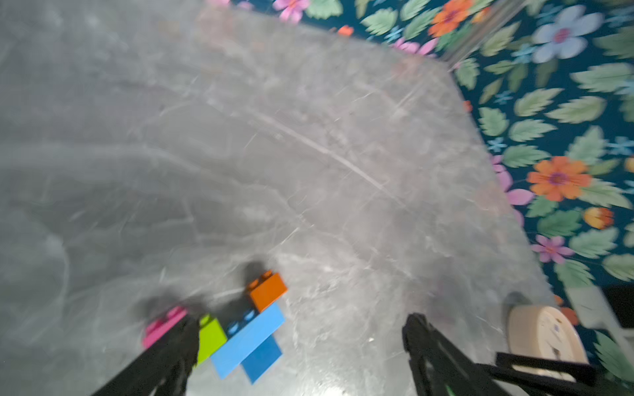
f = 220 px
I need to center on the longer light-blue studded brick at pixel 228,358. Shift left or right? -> left
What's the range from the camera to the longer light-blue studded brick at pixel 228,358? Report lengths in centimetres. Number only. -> 18.1
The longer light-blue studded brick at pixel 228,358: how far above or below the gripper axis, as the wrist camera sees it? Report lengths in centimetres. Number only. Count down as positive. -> 10.2
